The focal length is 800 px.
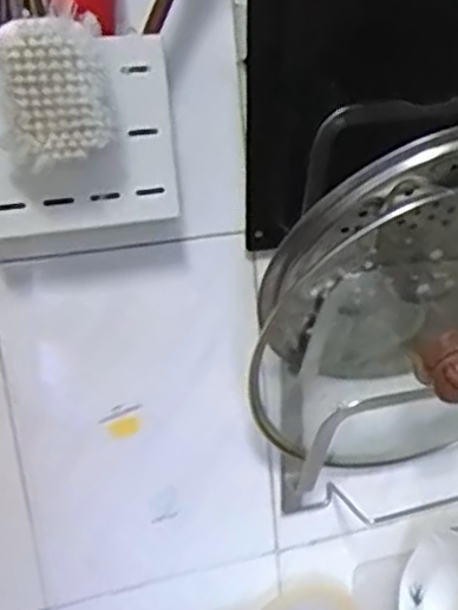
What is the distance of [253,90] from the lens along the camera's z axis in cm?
56.2

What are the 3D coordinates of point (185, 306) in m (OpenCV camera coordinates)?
(-0.032, 0.001, 0.650)

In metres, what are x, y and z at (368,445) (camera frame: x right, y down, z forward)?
(0.128, 0.128, 0.714)

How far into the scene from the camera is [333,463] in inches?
27.81

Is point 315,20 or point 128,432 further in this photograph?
point 128,432

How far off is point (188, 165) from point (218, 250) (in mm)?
71

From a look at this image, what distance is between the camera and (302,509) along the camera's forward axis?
71.9 centimetres

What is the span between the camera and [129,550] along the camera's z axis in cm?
69.7

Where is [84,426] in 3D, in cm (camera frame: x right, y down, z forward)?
(-11.2, 9.6, 65.3)

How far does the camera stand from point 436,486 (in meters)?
0.742

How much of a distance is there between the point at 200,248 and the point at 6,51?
0.228m

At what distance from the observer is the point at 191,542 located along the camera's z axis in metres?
0.708

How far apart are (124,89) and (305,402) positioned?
301 millimetres

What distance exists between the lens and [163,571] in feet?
2.332

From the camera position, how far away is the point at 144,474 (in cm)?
68.0

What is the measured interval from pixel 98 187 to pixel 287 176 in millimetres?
144

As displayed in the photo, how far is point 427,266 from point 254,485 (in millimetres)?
255

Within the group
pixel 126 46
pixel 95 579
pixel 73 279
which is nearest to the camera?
pixel 126 46

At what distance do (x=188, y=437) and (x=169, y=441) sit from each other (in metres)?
0.016

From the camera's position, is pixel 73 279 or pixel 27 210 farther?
pixel 73 279

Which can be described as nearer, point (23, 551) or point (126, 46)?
point (126, 46)

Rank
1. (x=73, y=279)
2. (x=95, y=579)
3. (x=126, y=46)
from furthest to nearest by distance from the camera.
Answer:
(x=95, y=579), (x=73, y=279), (x=126, y=46)

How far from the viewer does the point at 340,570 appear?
74.1 cm
